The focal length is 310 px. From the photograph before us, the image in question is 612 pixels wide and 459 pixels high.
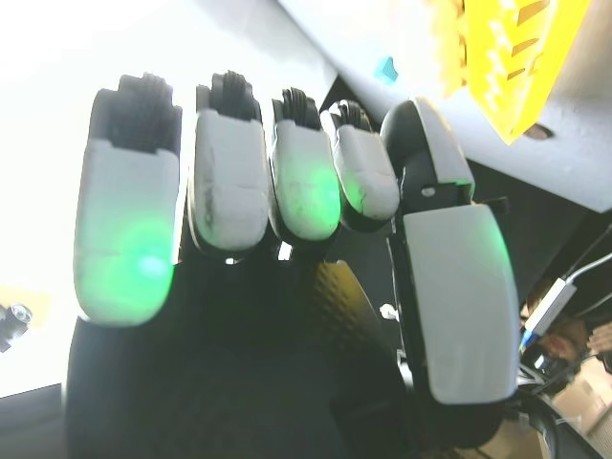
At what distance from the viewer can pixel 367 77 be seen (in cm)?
55.7

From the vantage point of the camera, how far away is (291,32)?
512 millimetres

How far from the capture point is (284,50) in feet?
1.723

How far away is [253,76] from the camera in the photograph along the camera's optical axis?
516 mm

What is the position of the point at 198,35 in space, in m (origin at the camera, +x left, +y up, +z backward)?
(0.160, 0.294, -0.428)

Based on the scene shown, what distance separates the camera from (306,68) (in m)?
0.570

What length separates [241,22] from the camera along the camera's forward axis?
1.485 feet

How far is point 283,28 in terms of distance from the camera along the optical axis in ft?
1.637

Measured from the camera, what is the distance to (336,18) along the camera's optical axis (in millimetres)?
424

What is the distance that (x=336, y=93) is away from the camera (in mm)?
660
